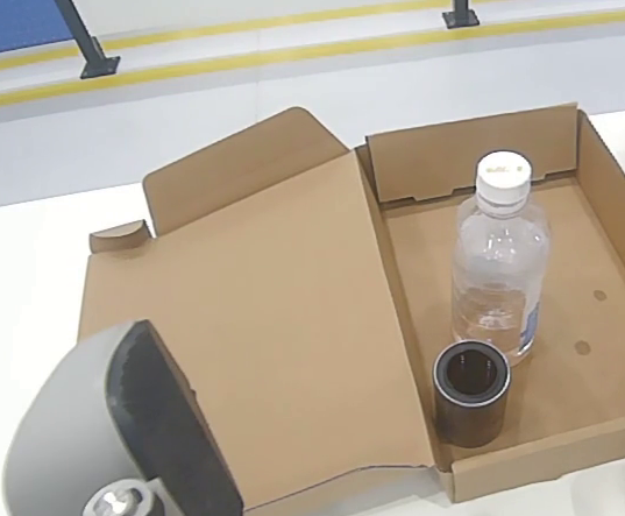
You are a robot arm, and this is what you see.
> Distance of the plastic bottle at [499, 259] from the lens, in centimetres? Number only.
32.4
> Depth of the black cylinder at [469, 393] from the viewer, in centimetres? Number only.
36.7
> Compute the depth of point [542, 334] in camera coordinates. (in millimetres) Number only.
428
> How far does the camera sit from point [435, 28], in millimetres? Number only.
2355
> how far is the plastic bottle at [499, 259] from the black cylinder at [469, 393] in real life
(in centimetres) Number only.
10.2
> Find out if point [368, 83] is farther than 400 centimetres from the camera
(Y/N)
N
